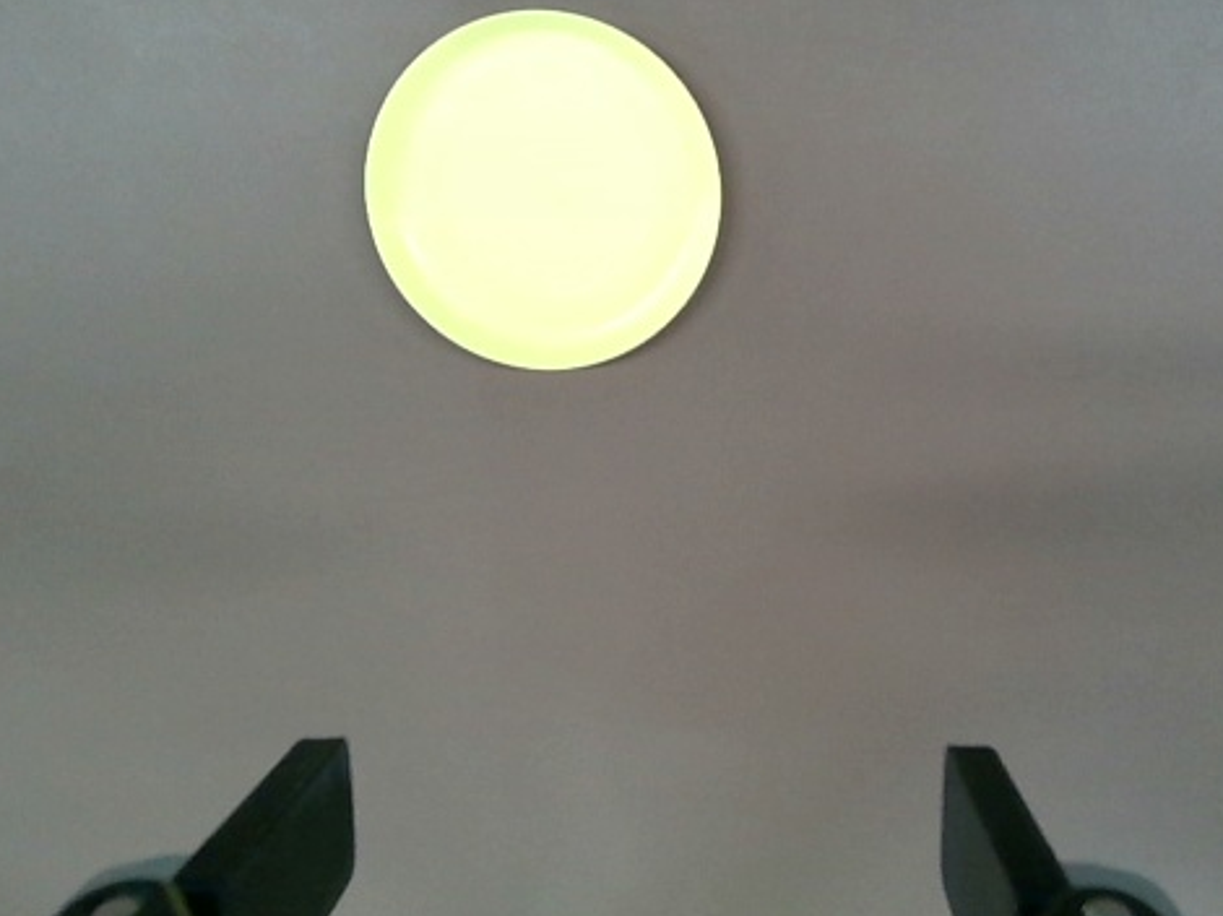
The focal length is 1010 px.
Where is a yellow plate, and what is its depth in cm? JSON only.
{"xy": [542, 160], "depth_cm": 53.5}
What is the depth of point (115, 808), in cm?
63.0
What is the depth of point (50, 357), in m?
0.56
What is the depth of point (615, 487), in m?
0.59
